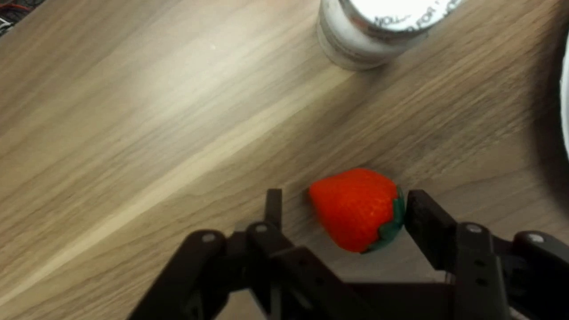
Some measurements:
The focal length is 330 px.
Q1. Planning a pinch grasp: is the strawberry narrower than the 21mm finger gap? (yes/no)
A1. No

Q2. Tell me how far into the scene the wood tabletop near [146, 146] sits, measured from the camera. Use mm. Reply in plain English.
A2. Looking through the camera, the wood tabletop is about 195mm away.

Q3. Give me the depth of the strawberry. Use mm. Reply in plain English.
A3. The depth at the strawberry is 153mm.

